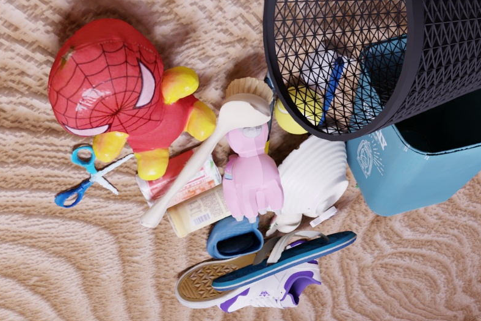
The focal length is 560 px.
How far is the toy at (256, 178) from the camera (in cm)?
79.6
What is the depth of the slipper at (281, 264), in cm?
102.7
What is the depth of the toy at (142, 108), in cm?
61.7
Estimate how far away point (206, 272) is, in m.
1.07
